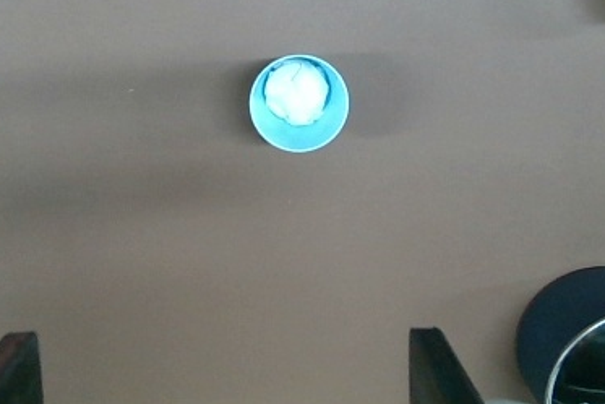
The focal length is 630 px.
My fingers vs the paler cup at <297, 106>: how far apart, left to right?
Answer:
39 millimeters right
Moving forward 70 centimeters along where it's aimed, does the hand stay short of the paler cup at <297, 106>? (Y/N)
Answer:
N
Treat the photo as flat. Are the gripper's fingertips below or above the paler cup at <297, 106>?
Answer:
below
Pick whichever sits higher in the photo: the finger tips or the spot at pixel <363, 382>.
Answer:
the finger tips
